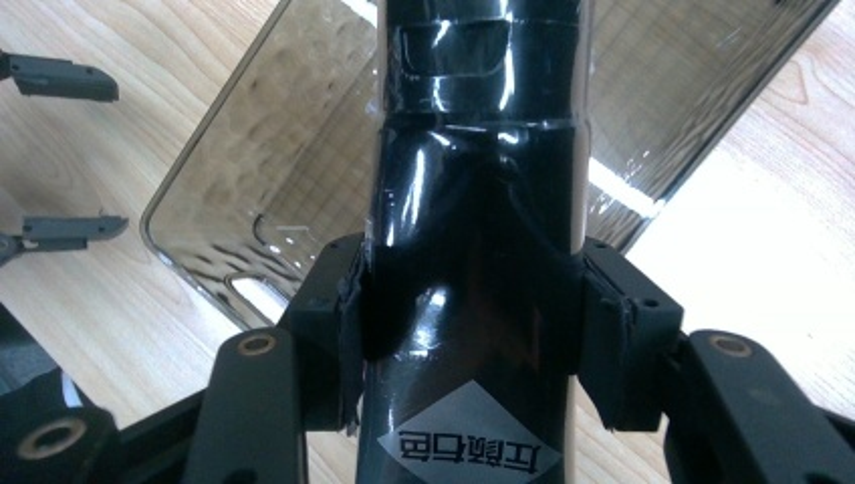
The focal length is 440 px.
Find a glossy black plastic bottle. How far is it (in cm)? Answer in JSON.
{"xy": [472, 277], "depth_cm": 7.5}
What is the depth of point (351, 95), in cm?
23.8
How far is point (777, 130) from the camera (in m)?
0.197
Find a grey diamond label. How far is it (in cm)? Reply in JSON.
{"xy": [464, 442], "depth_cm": 7.8}
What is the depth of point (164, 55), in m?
0.263
